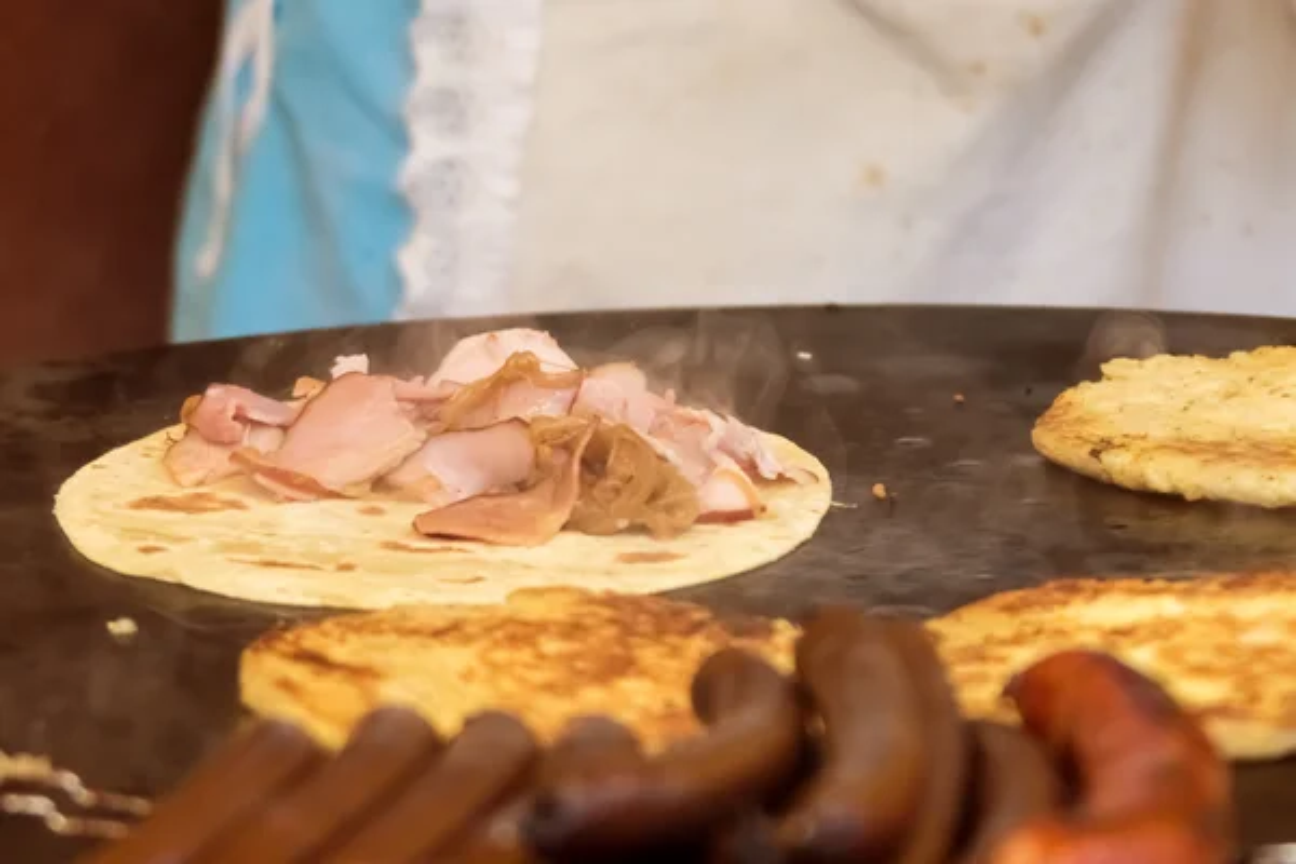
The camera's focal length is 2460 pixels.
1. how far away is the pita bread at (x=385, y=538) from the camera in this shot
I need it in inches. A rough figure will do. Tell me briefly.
Approximately 32 inches.
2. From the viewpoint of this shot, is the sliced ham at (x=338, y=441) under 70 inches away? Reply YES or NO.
YES
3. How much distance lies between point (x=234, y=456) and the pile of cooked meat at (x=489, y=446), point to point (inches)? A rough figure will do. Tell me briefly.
Somewhere around 4 inches.
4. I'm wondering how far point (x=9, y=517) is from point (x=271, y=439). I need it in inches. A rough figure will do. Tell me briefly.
About 4 inches, straight-line.
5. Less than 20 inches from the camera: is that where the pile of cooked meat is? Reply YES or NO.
NO
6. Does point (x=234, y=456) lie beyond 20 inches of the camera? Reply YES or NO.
YES
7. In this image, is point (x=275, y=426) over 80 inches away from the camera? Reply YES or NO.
NO
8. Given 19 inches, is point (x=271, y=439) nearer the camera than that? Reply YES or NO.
NO
